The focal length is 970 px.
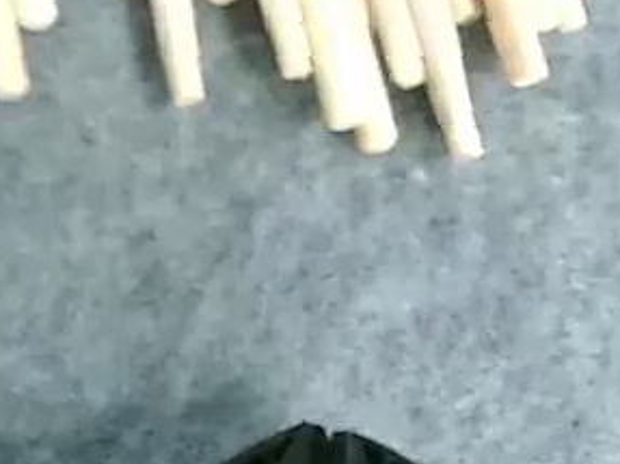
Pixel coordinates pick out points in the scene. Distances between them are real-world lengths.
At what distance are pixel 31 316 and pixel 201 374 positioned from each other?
2.3cm

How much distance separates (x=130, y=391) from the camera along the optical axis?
0.427 feet

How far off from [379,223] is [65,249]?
0.042 m

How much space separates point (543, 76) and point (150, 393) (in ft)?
0.233

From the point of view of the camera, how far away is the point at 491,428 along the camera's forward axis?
13.2 cm

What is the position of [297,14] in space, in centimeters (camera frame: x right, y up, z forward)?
(-0.2, 2.8, 12.8)

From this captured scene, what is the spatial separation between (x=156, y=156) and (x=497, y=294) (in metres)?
0.051

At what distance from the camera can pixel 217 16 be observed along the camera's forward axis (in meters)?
0.139

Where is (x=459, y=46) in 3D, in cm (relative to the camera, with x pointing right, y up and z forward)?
(2.0, 2.5, 13.2)

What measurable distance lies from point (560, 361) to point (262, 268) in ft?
0.143

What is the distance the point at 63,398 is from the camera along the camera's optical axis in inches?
5.10

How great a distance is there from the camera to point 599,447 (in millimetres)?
132

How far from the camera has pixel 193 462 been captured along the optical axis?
0.129m

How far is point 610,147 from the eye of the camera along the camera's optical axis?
0.139 meters

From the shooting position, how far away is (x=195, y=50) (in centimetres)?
13.0

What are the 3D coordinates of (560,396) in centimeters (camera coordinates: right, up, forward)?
(3.5, -2.3, 13.3)

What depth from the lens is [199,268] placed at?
13.3 cm

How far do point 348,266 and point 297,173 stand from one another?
15mm
